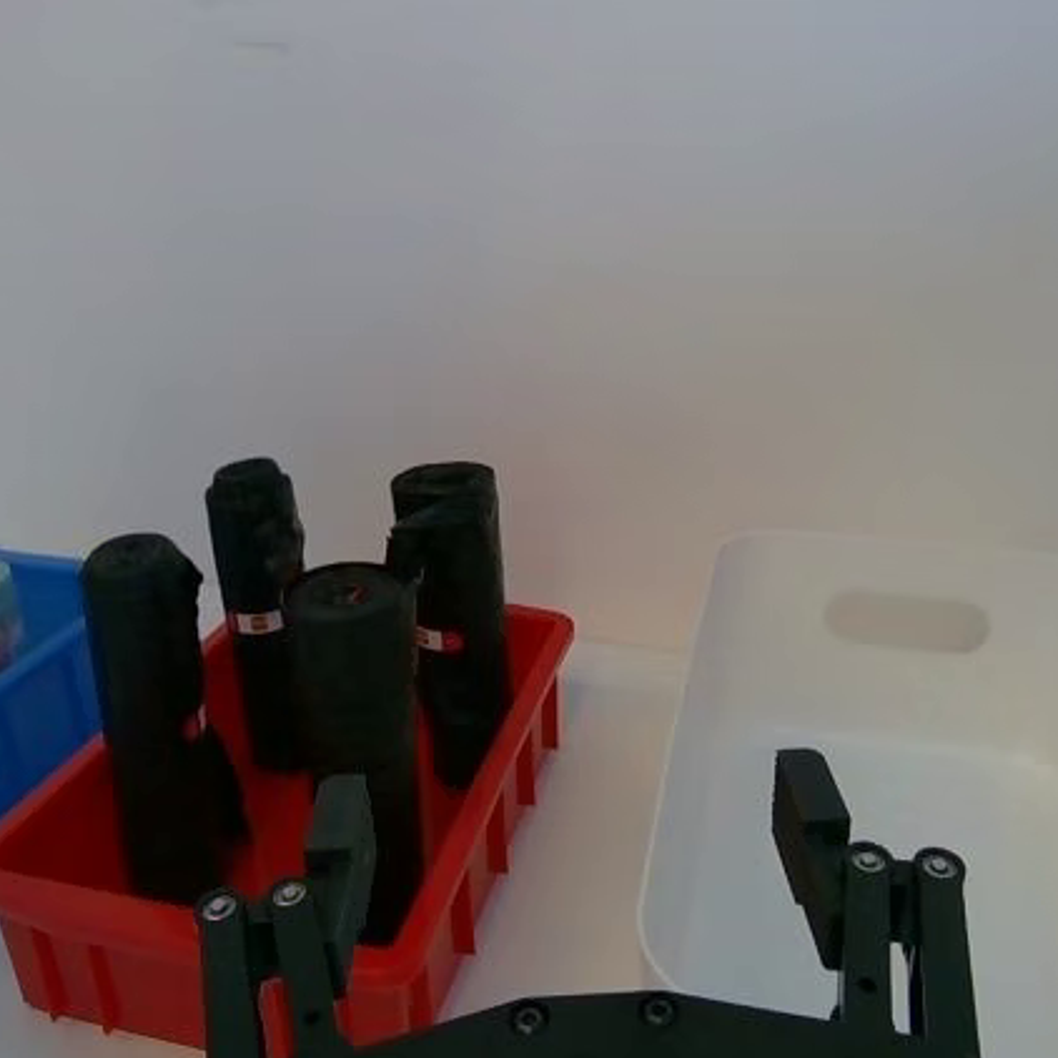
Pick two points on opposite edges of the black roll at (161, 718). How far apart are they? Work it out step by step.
True size ≈ 3.7 cm
Opposite edges: (102, 728), (201, 712)
Size in pixels = √((201 − 102)² + (728 − 712)²) = 100 px
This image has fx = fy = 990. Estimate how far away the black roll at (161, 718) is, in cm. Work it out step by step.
Distance from the camera = focal length × true size ÷ size in pixels = 990 × 3.7 ÷ 100 = 36.6 cm
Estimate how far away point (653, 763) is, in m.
0.52
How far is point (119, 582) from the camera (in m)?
0.36
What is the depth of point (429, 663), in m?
0.46
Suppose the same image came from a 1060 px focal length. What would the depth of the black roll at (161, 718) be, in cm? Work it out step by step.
Distance from the camera = focal length × true size ÷ size in pixels = 1060 × 3.7 ÷ 100 = 39.2 cm
